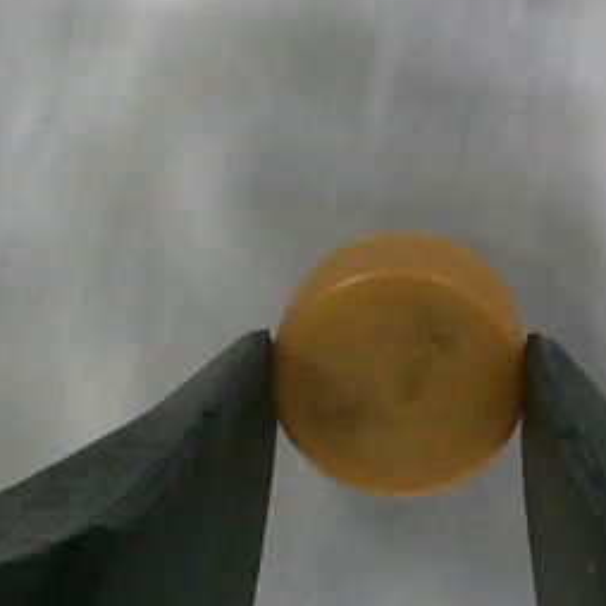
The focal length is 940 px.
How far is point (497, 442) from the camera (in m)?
0.139
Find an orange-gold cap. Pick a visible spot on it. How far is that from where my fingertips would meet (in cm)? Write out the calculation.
Where the fingertips would meet: at (396, 359), depth: about 14.9 cm
Orange-gold cap: at (399, 342), depth: about 13.3 cm
Forward = object depth - fingertip depth = 13.3 - 14.9 = -1.6 cm
Right of the fingertips: about 0.1 cm
Down from the fingertips: about -0.4 cm
Straight-line distance = sqrt(forward^2 + right^2 + down^2) = sqrt((-1.6)^2 + 0.1^2 + (-0.4)^2) = 1.7 cm
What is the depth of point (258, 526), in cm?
13.3
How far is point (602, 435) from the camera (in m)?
0.100
